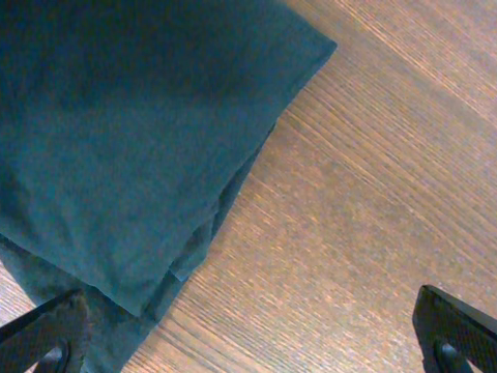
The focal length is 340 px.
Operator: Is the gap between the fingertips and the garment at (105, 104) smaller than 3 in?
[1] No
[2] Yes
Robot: [1]
